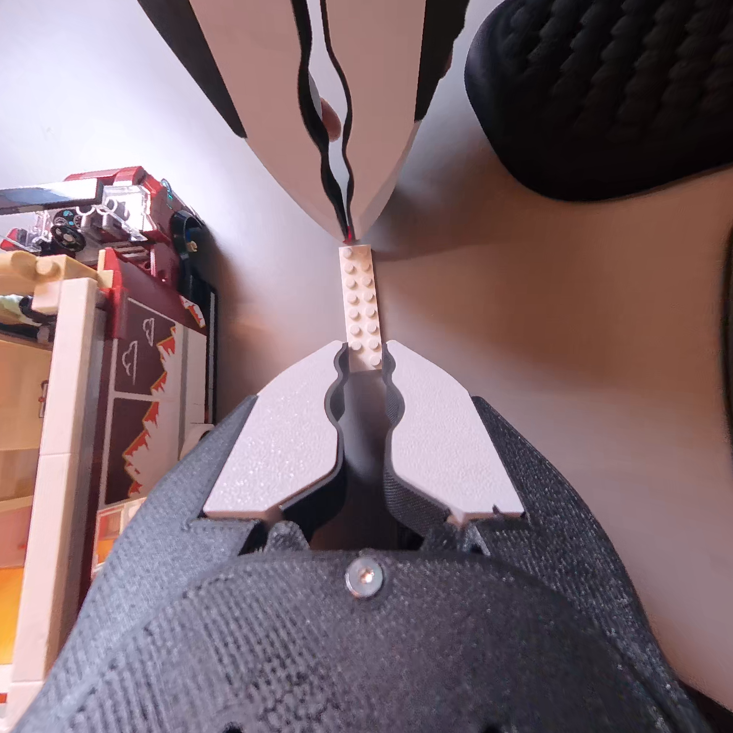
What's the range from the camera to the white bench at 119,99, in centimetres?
Roughly 18.7 centimetres from the viewpoint.
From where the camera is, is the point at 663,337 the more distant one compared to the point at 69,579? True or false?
True
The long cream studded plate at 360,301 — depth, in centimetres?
Close to 15.1 centimetres.
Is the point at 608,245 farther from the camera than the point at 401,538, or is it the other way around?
That's the point at 608,245.
